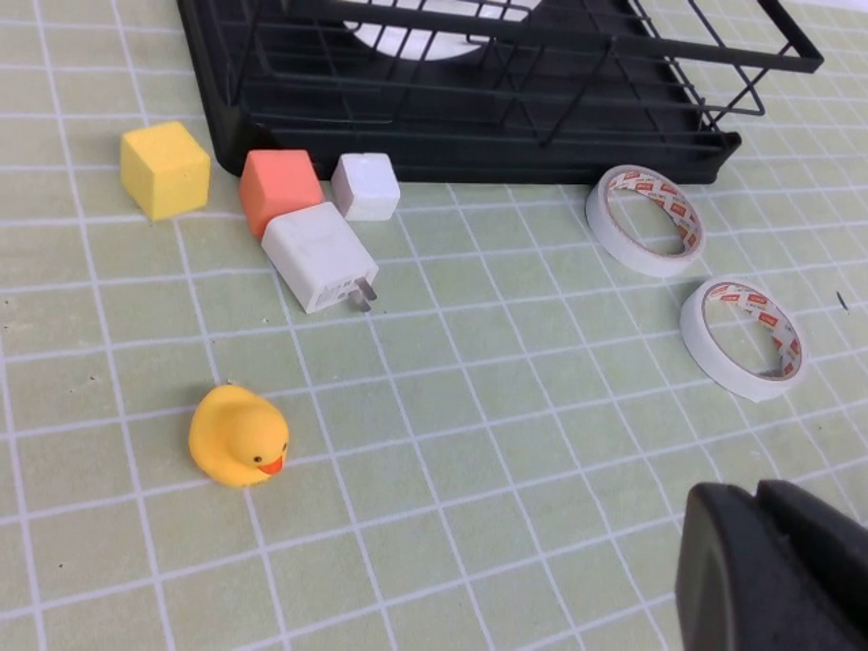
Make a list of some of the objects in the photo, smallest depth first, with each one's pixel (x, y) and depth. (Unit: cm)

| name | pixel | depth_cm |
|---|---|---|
| yellow rubber duck | [238, 437] | 37.4 |
| yellow cube | [164, 170] | 44.0 |
| white power adapter | [315, 251] | 45.9 |
| orange cube | [273, 183] | 46.8 |
| white cube | [365, 186] | 50.5 |
| white tape roll | [699, 342] | 55.8 |
| white plate | [402, 42] | 59.1 |
| white tape roll | [643, 181] | 63.6 |
| black dish rack | [570, 91] | 66.4 |

